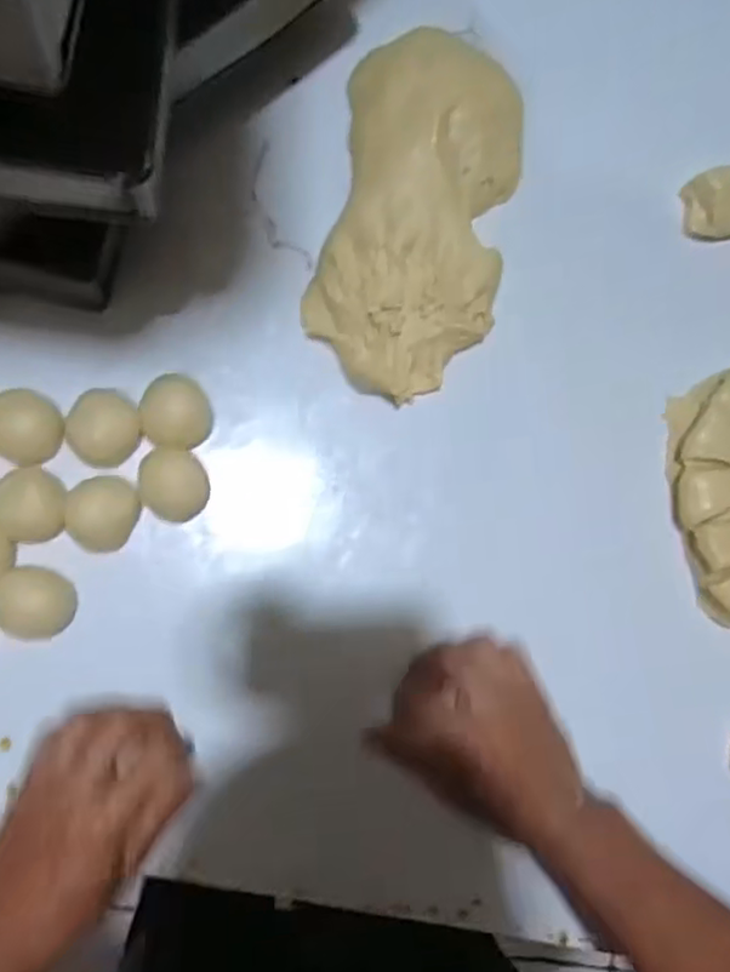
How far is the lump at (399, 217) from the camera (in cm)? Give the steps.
Edges: (456, 35), (379, 396)
True size ≈ 25.4 cm
Apparent size = √((456 − 379)² + (396 − 35)²) = 369 px
Focal length ≈ 750 px
Distance = focal length × true size ÷ apparent size = 750 × 25.4 ÷ 369 = 51.6 cm
